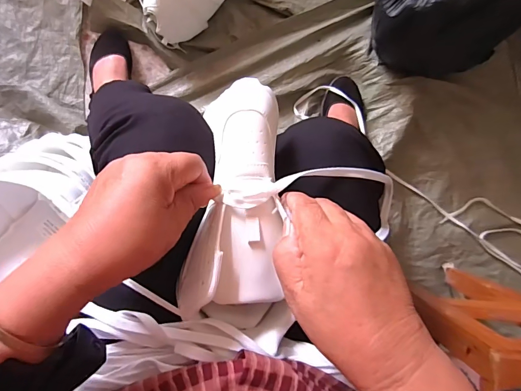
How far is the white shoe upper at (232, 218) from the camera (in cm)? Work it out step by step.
Edges: (235, 82), (230, 305)
True size ≈ 20.0 cm
Apparent size = √((235 - 230)² + (305 - 82)²) = 223 px
Focal length ≈ 360 px
Depth = focal length · true size / apparent size = 360 · 20.0 / 223 = 32.3 cm
